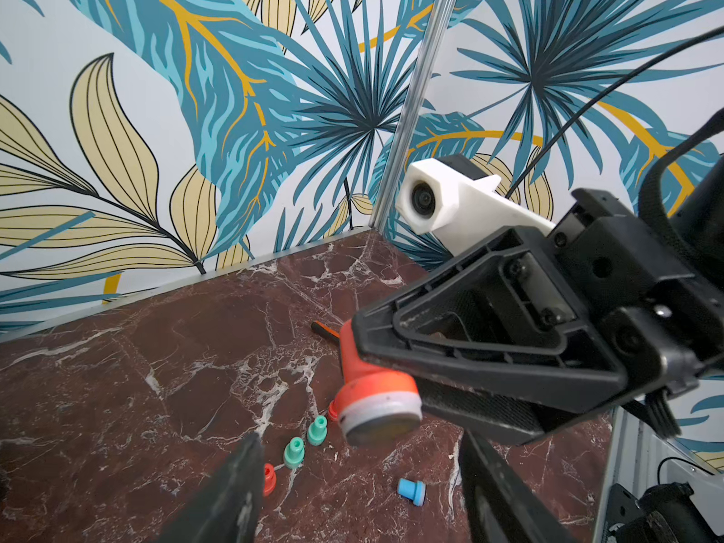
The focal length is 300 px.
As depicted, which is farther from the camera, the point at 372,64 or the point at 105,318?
the point at 372,64

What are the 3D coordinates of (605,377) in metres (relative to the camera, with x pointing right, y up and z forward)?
(0.070, -0.029, 0.088)

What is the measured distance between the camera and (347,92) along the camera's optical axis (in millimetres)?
652

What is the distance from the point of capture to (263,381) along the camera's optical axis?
0.477 m

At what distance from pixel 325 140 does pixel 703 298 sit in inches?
26.76

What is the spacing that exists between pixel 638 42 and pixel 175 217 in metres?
0.823

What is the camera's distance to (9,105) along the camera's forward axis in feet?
1.107

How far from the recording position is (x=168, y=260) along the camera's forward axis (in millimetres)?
567

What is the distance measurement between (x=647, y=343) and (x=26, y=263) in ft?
2.098

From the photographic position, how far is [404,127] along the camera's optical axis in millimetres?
820

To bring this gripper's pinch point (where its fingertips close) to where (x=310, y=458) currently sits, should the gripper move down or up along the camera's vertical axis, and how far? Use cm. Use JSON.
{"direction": "down", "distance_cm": 18.8}

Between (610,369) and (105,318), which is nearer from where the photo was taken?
(610,369)

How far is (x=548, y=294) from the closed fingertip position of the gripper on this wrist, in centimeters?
8.1

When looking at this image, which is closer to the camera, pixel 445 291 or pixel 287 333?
pixel 445 291

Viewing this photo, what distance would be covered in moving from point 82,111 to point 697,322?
1.879 ft

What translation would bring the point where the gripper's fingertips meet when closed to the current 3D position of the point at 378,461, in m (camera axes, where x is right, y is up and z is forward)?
(0.024, -0.205, 0.340)

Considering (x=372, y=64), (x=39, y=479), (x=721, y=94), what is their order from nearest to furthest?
(x=39, y=479) < (x=721, y=94) < (x=372, y=64)

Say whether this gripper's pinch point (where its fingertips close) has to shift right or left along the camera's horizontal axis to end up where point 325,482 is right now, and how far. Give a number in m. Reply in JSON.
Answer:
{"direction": "left", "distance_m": 0.048}

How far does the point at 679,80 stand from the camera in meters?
0.475

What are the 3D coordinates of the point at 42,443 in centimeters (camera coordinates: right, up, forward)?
(-36.7, -18.5, 34.9)

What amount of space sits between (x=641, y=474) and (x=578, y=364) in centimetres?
68.4

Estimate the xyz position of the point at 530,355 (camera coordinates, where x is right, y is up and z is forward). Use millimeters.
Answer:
(53, -25, 97)

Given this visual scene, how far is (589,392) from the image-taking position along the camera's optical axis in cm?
9.1

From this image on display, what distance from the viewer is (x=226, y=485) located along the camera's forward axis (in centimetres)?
7.0

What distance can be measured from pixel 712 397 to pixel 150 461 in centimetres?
92.1

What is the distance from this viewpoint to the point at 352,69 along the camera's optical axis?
2.070ft

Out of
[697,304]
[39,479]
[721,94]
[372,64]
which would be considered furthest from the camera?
[372,64]
